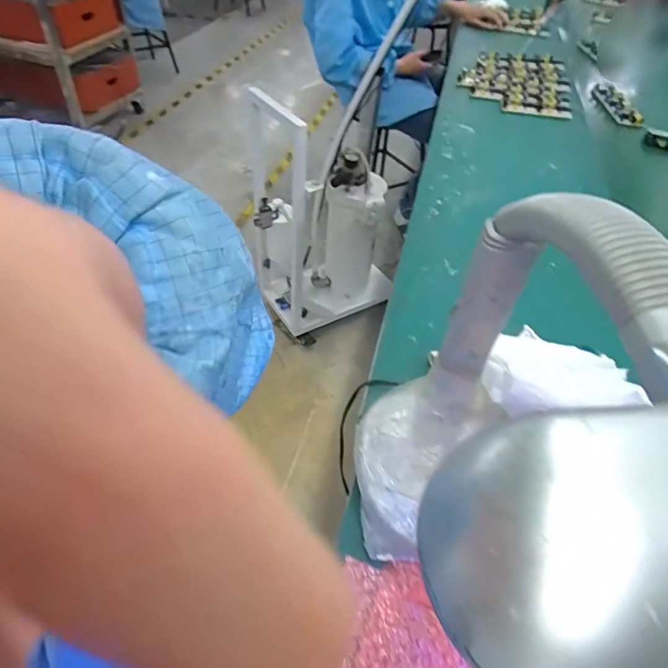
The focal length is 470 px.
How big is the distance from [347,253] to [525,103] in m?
0.65

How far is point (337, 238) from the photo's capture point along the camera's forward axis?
58.32 inches

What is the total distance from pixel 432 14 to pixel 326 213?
1139 mm

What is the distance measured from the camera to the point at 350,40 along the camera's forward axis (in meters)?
1.58

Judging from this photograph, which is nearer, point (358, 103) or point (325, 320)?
point (358, 103)

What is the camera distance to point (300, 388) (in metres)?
1.42

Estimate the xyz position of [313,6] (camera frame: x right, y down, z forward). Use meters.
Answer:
(-0.072, -1.140, 1.638)

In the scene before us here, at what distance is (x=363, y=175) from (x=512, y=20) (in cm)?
97.3

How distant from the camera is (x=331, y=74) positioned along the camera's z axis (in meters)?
1.68

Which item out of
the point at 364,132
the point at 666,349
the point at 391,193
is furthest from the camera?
the point at 391,193

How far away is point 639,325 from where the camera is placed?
200 millimetres

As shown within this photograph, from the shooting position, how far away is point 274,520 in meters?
1.21

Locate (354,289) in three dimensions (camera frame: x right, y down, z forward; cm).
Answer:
(7.3, -16.4, 171.5)

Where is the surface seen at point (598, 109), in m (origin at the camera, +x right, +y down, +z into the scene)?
(0.706, -0.600, 1.257)

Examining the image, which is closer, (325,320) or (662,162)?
(662,162)

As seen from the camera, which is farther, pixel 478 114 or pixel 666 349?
pixel 478 114

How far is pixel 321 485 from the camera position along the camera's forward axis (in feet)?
4.08

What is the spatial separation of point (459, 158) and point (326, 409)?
0.79 m

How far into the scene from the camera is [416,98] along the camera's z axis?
5.672ft

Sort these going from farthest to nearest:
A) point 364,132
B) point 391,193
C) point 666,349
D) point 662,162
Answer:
point 391,193 > point 364,132 > point 662,162 > point 666,349

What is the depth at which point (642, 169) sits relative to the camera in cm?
113.3

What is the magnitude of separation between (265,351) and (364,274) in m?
1.45

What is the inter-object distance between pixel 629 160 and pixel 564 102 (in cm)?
21.3
